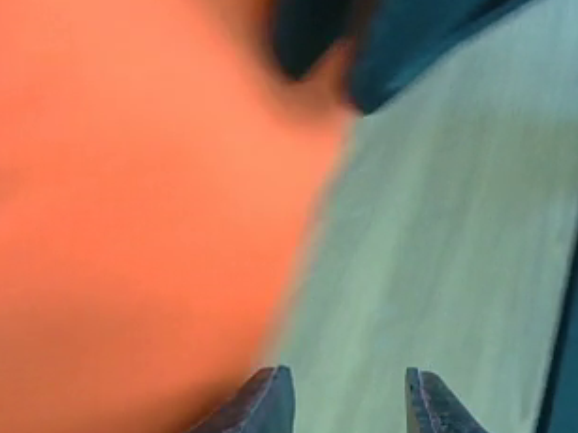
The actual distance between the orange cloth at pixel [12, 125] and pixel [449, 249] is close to 172 mm.
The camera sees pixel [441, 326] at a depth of 263 mm.
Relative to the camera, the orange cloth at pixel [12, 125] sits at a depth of 146 mm.
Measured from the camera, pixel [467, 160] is 291 mm away.
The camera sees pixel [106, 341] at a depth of 155 mm.
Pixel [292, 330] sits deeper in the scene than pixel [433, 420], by 93 mm.
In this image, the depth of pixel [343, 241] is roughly 222 mm.
